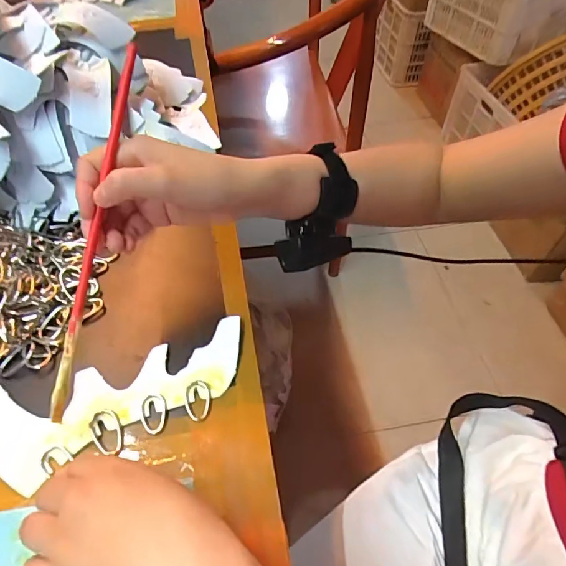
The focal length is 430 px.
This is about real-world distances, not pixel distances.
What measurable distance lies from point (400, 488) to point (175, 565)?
12.77 inches

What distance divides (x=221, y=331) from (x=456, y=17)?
1.637 m

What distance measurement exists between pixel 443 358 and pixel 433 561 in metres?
0.918

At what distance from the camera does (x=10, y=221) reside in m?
0.427

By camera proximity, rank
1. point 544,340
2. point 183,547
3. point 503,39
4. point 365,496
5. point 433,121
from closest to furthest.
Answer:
point 183,547, point 365,496, point 544,340, point 503,39, point 433,121

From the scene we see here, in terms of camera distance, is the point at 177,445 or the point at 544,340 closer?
the point at 177,445

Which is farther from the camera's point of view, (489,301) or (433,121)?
(433,121)

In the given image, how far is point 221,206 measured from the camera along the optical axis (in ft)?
1.005

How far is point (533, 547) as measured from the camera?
0.361 m

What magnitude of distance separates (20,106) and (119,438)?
29.8 centimetres

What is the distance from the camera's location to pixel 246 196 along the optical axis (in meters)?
0.304

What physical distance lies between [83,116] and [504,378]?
122.0 cm

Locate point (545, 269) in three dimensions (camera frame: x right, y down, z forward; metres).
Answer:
(0.724, -0.040, 1.224)

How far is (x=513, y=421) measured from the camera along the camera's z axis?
0.474 meters

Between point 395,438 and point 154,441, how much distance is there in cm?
86.4

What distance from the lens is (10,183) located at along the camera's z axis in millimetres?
412

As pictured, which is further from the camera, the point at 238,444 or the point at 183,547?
the point at 238,444

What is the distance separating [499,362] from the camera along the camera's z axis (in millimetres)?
1238

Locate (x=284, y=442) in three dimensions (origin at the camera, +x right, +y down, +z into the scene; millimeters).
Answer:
(3, 398, 1108)

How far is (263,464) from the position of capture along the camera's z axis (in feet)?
1.011

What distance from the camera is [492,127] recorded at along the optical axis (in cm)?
154.4

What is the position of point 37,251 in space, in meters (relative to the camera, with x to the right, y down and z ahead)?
(-0.229, -0.029, 0.390)

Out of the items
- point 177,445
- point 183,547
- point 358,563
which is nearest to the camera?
point 183,547
